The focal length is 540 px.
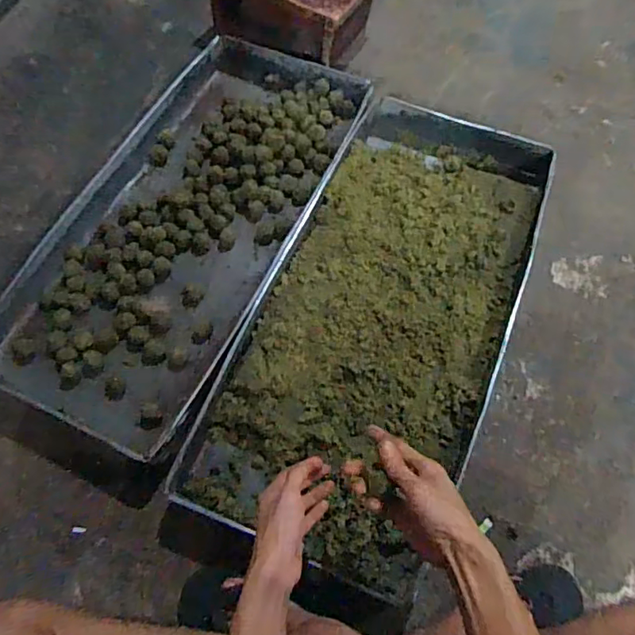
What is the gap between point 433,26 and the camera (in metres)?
1.214

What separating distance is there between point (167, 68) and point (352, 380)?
84.0cm

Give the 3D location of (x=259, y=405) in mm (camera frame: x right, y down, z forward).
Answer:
(-83, 127, 773)

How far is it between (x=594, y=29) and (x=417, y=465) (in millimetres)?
1236

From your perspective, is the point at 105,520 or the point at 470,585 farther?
the point at 105,520

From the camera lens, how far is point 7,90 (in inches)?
42.96

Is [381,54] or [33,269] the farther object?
[381,54]

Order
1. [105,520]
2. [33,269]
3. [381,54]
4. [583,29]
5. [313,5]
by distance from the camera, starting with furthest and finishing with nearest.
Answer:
1. [583,29]
2. [381,54]
3. [313,5]
4. [33,269]
5. [105,520]

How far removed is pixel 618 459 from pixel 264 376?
1.772 feet

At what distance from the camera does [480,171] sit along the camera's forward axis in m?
0.992

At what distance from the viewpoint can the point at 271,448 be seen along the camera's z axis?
76.5cm

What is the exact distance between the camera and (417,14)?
123.4 centimetres

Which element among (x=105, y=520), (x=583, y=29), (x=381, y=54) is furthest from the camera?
(x=583, y=29)

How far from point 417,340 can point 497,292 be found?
0.529ft

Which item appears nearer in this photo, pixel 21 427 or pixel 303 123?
pixel 21 427

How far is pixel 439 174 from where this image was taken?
0.991 m

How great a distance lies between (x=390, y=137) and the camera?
1.050m

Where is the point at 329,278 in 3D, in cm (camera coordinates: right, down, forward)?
(1.9, -6.5, 88.4)

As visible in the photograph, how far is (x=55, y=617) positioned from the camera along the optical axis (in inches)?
21.33

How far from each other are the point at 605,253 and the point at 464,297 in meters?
0.293

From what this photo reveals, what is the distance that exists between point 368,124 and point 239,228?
0.338 meters

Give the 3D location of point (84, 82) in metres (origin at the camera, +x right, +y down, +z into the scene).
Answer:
(-0.489, -0.494, 1.124)

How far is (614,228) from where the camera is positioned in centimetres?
97.3
